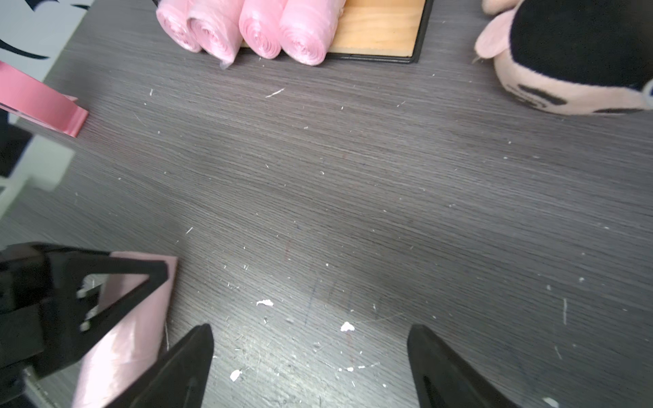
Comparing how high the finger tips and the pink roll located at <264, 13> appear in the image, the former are lower.
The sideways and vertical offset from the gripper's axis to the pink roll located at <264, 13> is 0.051m left and 0.145m up.
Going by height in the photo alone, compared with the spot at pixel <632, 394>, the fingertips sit higher.
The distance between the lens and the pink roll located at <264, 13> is 0.220m.
